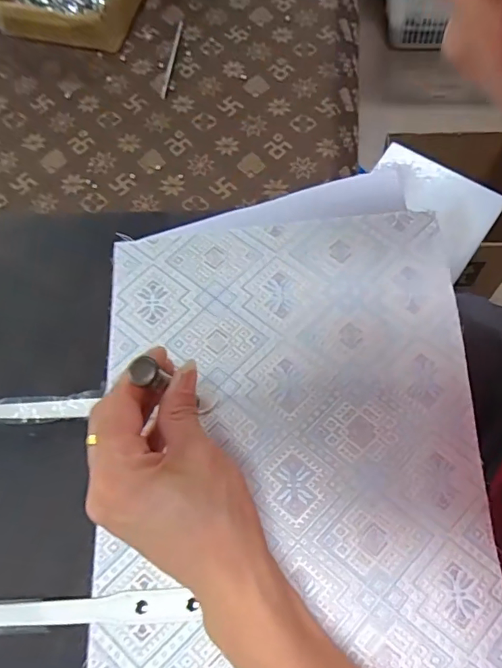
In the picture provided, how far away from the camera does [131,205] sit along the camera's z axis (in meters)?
0.449

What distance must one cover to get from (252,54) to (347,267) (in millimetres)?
258

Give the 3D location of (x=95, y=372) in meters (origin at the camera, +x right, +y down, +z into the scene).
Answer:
(-0.116, 0.030, 0.379)

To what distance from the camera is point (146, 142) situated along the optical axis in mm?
472

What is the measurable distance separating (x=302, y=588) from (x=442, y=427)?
5.76 inches

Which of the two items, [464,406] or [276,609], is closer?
[276,609]

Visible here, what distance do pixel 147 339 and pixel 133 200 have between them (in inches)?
5.56

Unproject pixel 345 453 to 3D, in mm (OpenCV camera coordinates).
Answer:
(68, 85, 330)

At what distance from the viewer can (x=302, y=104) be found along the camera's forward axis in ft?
1.527

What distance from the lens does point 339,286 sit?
1.235 ft

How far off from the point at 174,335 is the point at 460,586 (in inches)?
10.60

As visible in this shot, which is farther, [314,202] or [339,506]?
[314,202]

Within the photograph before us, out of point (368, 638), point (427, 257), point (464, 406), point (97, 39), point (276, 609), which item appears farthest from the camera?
point (97, 39)

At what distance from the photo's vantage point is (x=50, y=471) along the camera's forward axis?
0.369 meters

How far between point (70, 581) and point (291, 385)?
19.8 centimetres

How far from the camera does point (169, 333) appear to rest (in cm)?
38.2

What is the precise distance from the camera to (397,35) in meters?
1.391

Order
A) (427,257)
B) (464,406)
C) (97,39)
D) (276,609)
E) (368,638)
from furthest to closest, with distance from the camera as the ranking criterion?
(97,39) > (427,257) > (464,406) > (368,638) > (276,609)

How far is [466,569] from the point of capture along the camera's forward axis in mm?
299

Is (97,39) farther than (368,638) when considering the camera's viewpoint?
Yes

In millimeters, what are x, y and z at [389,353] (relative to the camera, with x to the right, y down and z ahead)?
(106, 15, 355)

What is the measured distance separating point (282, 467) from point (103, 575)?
13.7 centimetres

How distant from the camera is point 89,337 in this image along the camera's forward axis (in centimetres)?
39.3
